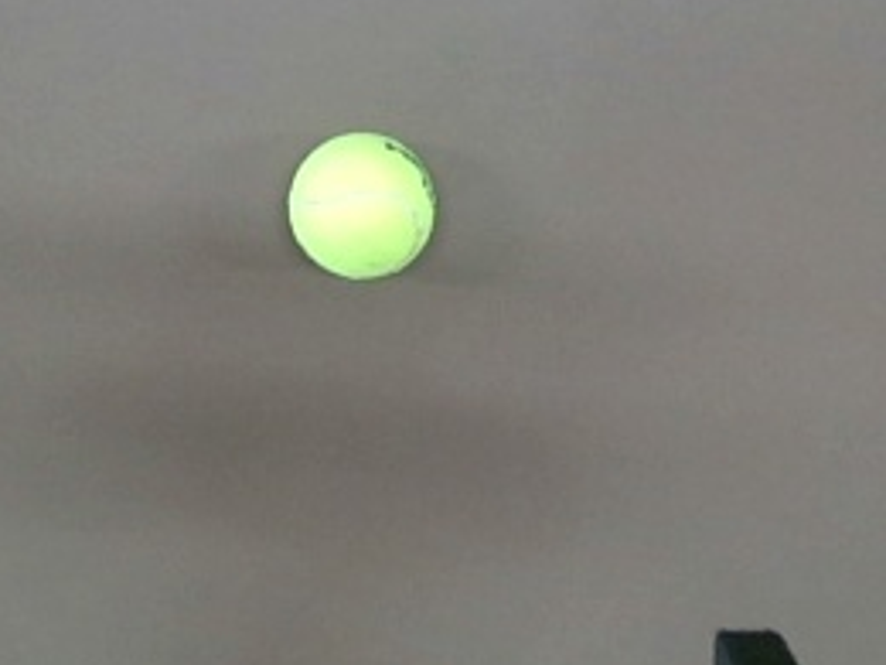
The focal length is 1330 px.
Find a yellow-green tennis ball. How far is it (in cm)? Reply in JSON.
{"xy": [359, 196], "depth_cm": 58.2}
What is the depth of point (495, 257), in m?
0.638
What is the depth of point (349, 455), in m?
0.653
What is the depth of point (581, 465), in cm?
65.8
